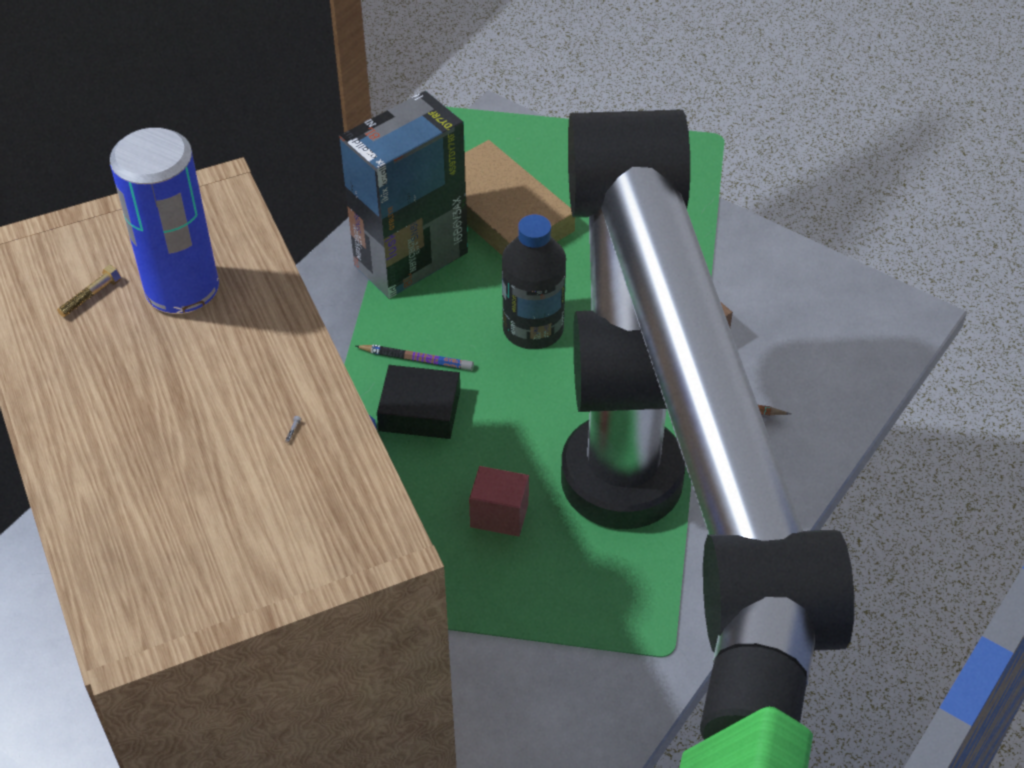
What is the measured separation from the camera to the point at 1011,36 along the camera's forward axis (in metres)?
3.118

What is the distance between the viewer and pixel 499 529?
1.403 metres

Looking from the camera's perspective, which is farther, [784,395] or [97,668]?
[784,395]

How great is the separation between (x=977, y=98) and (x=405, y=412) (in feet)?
6.272

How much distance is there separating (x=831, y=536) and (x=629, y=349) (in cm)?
24.6

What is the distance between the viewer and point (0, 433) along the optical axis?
5.688 ft

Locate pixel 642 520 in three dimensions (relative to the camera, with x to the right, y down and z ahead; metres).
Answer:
(0.115, 0.121, 1.399)

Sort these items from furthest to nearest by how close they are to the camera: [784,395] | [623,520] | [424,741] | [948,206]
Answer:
[948,206] → [784,395] → [623,520] → [424,741]

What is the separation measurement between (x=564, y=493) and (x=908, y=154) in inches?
66.98

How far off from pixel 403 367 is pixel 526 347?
0.129m

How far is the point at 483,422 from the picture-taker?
148.8 centimetres

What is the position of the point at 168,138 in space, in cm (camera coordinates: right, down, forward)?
(-22.7, -16.2, 104.5)

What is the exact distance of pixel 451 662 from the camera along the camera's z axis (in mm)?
1328

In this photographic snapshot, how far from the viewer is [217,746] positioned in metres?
1.034

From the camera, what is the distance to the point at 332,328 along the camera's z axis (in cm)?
156.7

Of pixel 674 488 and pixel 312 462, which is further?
pixel 674 488

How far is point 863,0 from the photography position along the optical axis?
3192 millimetres
